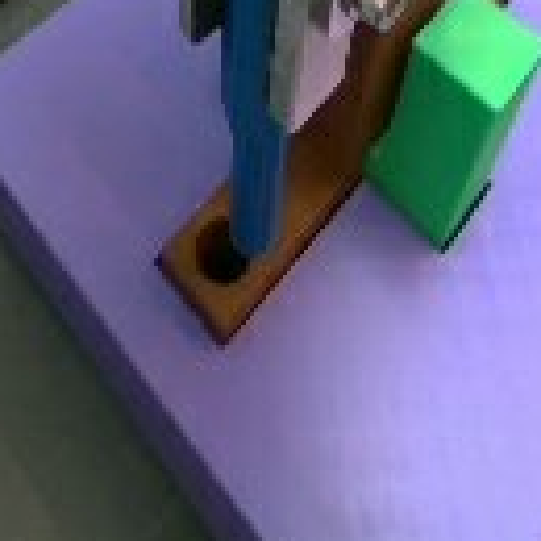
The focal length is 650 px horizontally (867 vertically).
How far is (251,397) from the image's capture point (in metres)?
0.207

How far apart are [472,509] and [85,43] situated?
18.9 cm

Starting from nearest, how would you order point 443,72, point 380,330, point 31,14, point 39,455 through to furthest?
1. point 443,72
2. point 380,330
3. point 39,455
4. point 31,14

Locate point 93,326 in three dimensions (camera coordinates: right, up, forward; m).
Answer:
(-0.062, -0.015, 0.226)

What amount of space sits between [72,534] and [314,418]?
97 millimetres

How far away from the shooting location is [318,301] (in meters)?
0.222

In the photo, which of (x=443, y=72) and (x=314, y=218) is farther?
(x=314, y=218)

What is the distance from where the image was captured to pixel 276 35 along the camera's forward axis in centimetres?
12.8

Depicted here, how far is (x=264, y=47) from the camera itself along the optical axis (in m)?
0.138

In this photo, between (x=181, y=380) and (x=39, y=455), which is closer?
(x=181, y=380)

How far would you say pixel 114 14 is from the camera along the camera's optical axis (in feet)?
0.868

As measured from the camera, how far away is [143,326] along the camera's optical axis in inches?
8.37

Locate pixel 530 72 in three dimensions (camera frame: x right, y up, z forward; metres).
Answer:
(0.079, 0.045, 0.201)

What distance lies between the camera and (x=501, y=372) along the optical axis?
0.719ft

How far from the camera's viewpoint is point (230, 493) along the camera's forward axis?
19.6cm

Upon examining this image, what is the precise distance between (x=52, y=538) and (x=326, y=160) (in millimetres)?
141

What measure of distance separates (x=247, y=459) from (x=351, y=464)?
0.031 meters

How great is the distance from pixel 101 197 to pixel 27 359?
0.068 metres

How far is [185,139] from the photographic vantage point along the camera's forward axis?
0.797 feet

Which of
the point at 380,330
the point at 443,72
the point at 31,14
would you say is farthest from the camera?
the point at 31,14

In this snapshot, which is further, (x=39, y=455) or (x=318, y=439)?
(x=39, y=455)

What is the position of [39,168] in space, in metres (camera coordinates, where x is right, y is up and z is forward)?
(-0.085, 0.028, 0.232)

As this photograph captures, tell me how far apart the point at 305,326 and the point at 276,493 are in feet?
0.138
